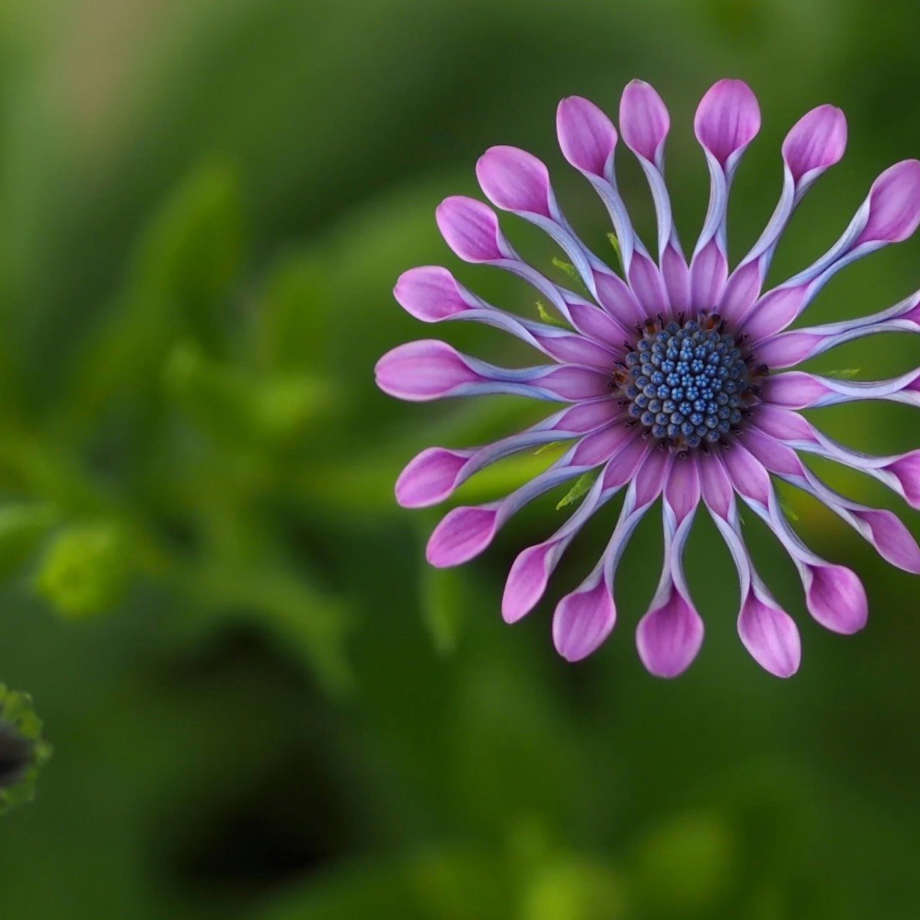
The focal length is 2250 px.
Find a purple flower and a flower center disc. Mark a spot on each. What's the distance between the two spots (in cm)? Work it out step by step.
Purple flower: pixel (684, 376), depth ≈ 20.7 cm
Flower center disc: pixel (687, 382), depth ≈ 20.6 cm
Difference across the image ≈ 0.1 cm
Depth difference = 20.7 − 20.6 = 0.1 cm
Distance = √(difference across the image² + depth difference²) = √(0.1² + 0.1²) = 0.1 cm
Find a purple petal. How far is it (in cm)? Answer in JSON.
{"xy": [423, 369], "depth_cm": 20.0}
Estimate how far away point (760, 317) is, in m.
0.215
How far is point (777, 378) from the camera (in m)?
0.215
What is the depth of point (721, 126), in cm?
20.2
